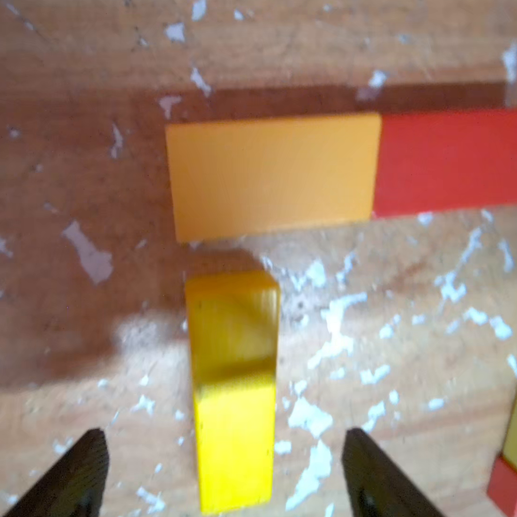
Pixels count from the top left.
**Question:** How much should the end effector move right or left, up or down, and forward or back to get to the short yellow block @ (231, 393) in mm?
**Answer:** The fingertips will meet the short yellow block @ (231, 393) after a gripper-frame move of 3mm to the right, 3mm up and 15mm forward.

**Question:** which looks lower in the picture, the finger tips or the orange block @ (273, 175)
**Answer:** The finger tips are lower in the picture.

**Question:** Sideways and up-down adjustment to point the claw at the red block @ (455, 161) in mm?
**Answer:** The alignment correction needed for the red block @ (455, 161) in the gripper frame is 72mm to the right and 71mm up.

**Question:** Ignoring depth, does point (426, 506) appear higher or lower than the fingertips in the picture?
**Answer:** In the picture, point (426, 506) appears lower than the fingertips.

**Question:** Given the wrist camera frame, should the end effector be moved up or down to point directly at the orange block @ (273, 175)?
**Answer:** To line up on the orange block @ (273, 175), the camera view shows the gripper should go up.

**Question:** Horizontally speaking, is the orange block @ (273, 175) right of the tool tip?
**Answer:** Yep

